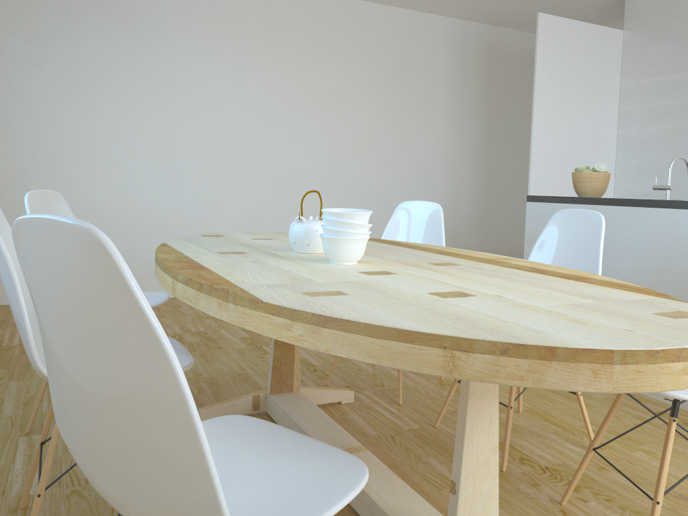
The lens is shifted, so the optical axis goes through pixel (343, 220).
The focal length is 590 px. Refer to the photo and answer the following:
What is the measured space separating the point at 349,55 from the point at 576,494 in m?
4.38

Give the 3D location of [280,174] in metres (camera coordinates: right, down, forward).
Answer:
(-0.56, -0.41, 5.28)

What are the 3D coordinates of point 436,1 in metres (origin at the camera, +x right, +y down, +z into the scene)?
(0.85, -2.02, 5.48)

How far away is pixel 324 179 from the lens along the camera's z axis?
5472 millimetres

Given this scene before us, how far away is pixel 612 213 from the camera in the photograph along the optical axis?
121 inches

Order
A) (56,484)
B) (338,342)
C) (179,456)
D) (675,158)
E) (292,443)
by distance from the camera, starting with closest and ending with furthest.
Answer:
(179,456) → (338,342) → (292,443) → (56,484) → (675,158)

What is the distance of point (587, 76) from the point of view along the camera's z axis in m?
4.97

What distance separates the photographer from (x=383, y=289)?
51.5 inches

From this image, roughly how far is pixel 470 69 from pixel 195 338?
4018 mm

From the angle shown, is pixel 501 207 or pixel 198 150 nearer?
pixel 198 150

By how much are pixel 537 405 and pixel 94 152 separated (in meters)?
3.67

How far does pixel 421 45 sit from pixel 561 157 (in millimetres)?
1833

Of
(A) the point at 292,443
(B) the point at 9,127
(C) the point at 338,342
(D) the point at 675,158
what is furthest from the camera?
(B) the point at 9,127

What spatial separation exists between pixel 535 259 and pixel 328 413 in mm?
1090

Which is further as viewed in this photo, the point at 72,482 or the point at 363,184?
the point at 363,184

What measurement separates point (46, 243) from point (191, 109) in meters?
4.37

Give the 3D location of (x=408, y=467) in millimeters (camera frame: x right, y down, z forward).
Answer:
(220, 848, 2037)

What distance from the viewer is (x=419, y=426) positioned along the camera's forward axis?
7.89 ft

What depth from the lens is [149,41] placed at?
15.5 ft

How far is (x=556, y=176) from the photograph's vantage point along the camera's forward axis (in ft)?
16.0

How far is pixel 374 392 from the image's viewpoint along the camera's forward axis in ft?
9.13

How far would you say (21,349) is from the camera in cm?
329

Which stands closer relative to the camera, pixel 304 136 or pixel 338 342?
pixel 338 342
